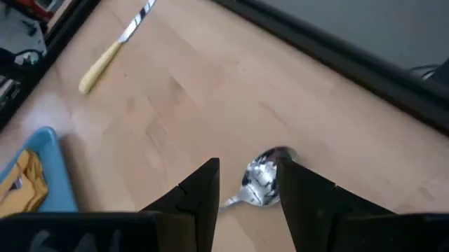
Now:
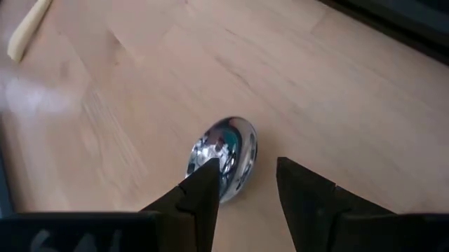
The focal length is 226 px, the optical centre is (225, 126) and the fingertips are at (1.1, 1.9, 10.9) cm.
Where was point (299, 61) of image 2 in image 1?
[323, 111]
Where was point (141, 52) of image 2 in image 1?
[200, 95]
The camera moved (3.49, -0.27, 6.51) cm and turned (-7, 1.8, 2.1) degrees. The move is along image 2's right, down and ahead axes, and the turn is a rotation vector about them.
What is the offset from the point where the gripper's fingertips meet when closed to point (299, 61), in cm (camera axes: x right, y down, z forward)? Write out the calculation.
In image 1: (323, 111)
Lens distortion: small
With the camera's turn undone = (323, 111) rotated by (7, -1.8, -2.1) degrees = (315, 80)
Parallax in y = 80 - 61 = 19 px
Pixels from centre = 80 - 126 = -46 px
Depth = (focal length · move down - pixels from centre · move ahead) / parallax = (226 · (-0.27) - (-46) · 6.51) / 19 = (-61.02 - (-299.46)) / 19 = 238.44 / 19 = 12.5 cm
Right of the camera = (x - centre x) · depth / focal length = (299 - 225) · 12.5 / 226 = 4.1 cm
Down from the camera = (y - centre y) · depth / focal length = (61 - 126) · 12.5 / 226 = -3.6 cm
Offset = (right, down, depth) - fingertips = (4.1, -3.6, 12.5) - (1.1, 1.9, 10.9) = (3.0, -5.5, 1.6) cm
Between the fingers? no
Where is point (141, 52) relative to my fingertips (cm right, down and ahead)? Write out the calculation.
In image 1: (200, 95)
Lens distortion: small
With the camera's turn undone = (200, 95) rotated by (7, -1.8, -2.1) degrees = (190, 67)
Parallax in x = 190 - 141 = 49 px
Pixels from centre = 190 - 225 = -35 px
Depth = (focal length · move right - pixels from centre · move ahead) / parallax = (226 · 3.49 - (-35) · 6.51) / 49 = (788.74 - (-227.85)) / 49 = 1016.59 / 49 = 20.7 cm
Right of the camera = (x - centre x) · depth / focal length = (141 - 225) · 20.7 / 226 = -7.7 cm
Down from the camera = (y - centre y) · depth / focal length = (52 - 126) · 20.7 / 226 = -6.8 cm
Offset = (right, down, depth) - fingertips = (-7.7, -6.8, 20.7) - (1.1, 1.9, 10.9) = (-8.8, -8.7, 9.8) cm
Between the fingers? no
